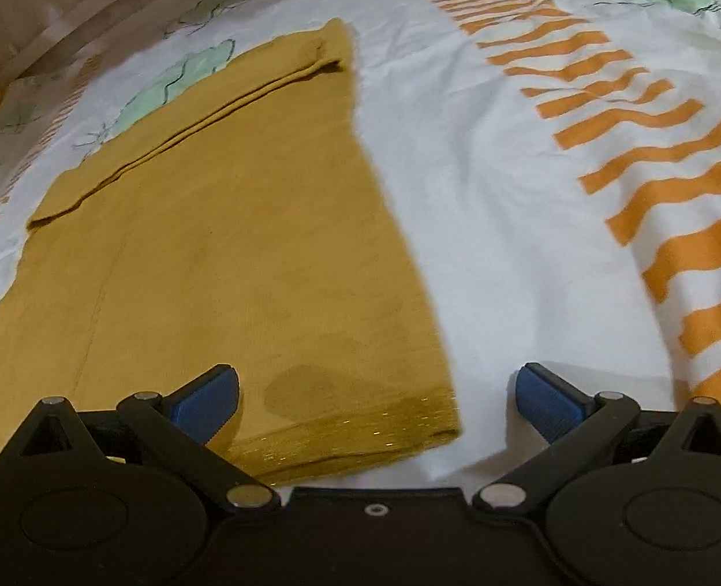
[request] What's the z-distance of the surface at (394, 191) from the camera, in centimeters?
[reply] 20.1 cm
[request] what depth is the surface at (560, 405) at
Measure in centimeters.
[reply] 9.6 cm
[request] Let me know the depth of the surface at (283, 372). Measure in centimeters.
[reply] 15.7 cm
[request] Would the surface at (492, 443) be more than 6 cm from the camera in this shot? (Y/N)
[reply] Y
